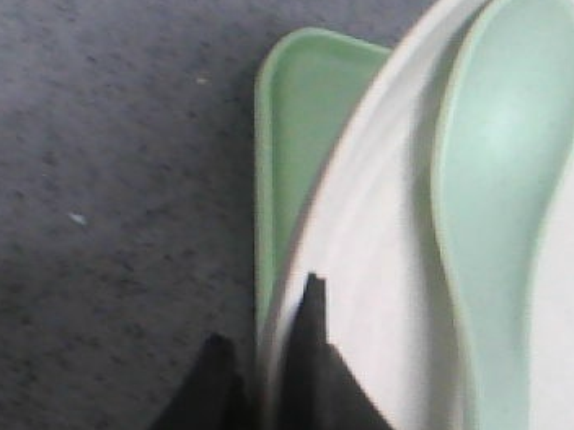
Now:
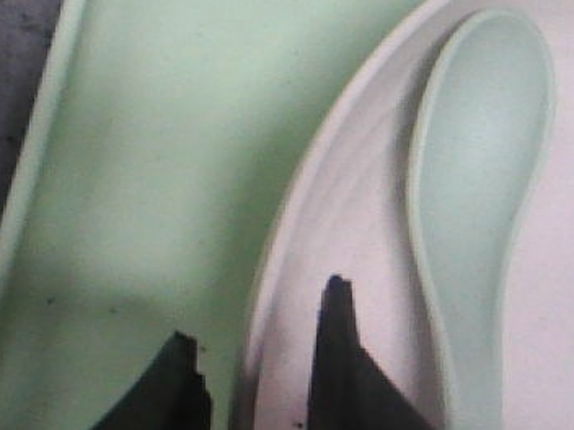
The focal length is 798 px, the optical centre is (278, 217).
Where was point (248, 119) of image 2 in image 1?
hidden
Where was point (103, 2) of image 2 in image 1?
[266, 268]
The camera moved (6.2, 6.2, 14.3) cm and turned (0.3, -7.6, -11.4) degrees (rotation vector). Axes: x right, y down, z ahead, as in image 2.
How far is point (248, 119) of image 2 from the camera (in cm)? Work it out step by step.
In image 1: hidden, so can't triangulate
Depth by eye ≈ 16.4 cm
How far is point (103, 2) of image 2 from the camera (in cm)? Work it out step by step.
In image 1: (266, 268)
Lens distortion: small
Corrected for the turn = (266, 268) rotated by (-0.3, 7.6, 11.4) degrees = (361, 280)
Shift in y = 280 - 2 = 278 px
Pixels from centre = 280 - 217 = 63 px
Depth = (focal length * move down - pixels from centre * move ahead) / shift = (798 * 6.2 - 63 * 14.3) / 278 = (4947.6 - 900.9) / 278 = 4046.7 / 278 = 14.6 cm
